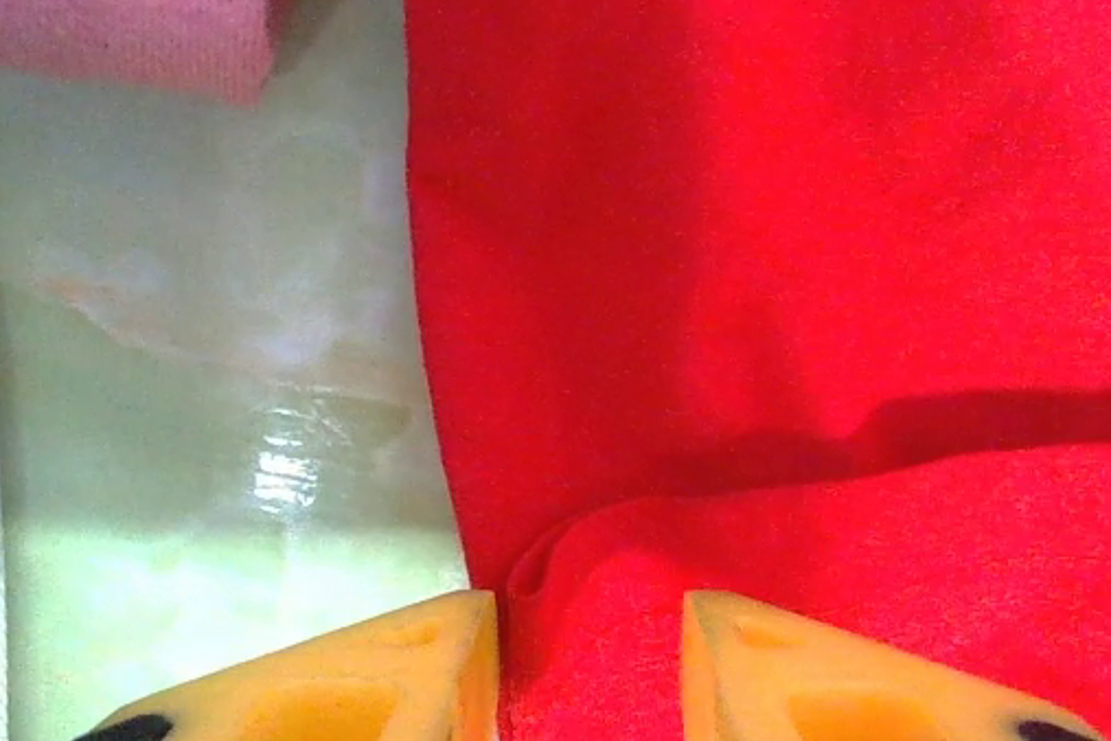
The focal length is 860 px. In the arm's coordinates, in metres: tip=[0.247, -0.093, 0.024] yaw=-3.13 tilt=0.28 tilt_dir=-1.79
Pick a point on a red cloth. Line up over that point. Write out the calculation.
Red cloth: pixel (844, 178)
Spot straight below the gripper: (585, 557)
Error right in the picture ≈ 0.029 m
Error up in the picture ≈ 0.044 m
Picture right, in the arm's axes = (cos(yaw), sin(yaw)) = (cos(-3.13), sin(-3.13)) = (-1.000, -0.012)
Picture up, in the arm's axes = (-sin(yaw), cos(yaw)) = (0.012, -1.000)
Move = error right × picture right + error up × picture up = 0.029 × (-1.000, -0.012) + 0.044 × (0.012, -1.000) = (-0.028, -0.044) m
New position = tip + move = (0.247, -0.093) + (-0.028, -0.044) = (0.219, -0.137) m
Length of the move = √((-0.028)² + (-0.044)²) = 0.052 m
Already lined up (within 0.02 m)? 0.052 ≥ 0.02, so no
